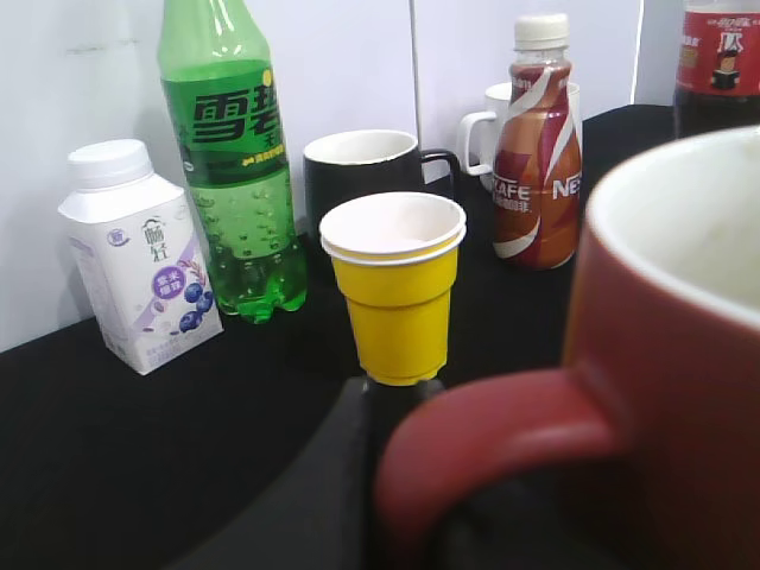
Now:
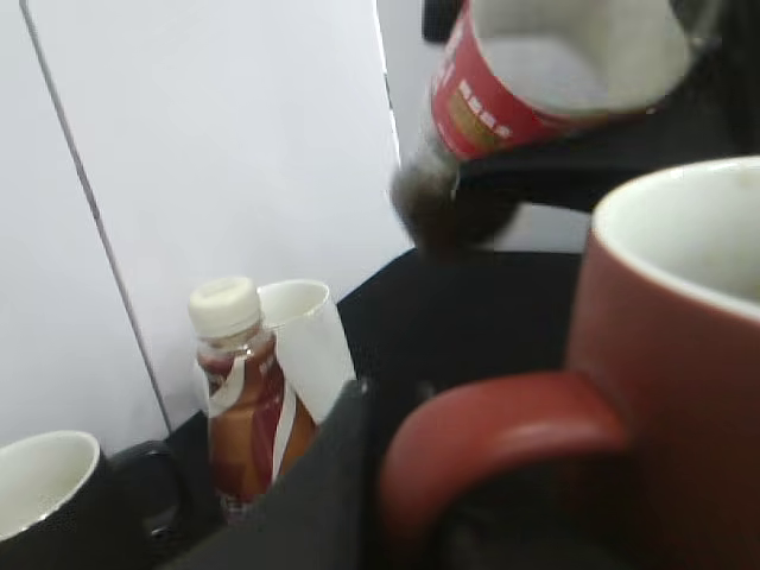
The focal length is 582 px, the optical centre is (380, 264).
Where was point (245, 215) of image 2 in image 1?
[509, 23]
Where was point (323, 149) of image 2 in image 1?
out of view
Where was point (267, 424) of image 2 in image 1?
[551, 132]
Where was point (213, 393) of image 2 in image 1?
[518, 98]
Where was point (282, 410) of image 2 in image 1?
[563, 127]
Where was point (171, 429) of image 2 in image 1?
hidden
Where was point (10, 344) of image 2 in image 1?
[345, 72]
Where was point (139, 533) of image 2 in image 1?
hidden
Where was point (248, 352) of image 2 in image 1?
[556, 65]
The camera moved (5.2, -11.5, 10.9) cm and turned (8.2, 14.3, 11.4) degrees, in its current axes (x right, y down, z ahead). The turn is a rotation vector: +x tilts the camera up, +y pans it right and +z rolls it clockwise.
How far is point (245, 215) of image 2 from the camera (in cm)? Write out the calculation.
Match in image 1: (509, 23)
Lens distortion: small
With the camera's turn undone = (509, 23) rotated by (-8.2, -14.3, -11.4) degrees = (321, 113)
Parallax in y = 113 − 215 = -102 px
Pixels from centre = 113 − 264 = -151 px
Depth = (focal length × move down − pixels from centre × move ahead) / parallax = (582 × (-11.5) − (-151) × 10.9) / (-102) = (-6693 − (-1645.9)) / (-102) = -5047.1 / (-102) = 49.5 cm
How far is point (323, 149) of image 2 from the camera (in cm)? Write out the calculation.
Match in image 1: out of view, so can't triangulate
Estimated depth ≈ 58.7 cm
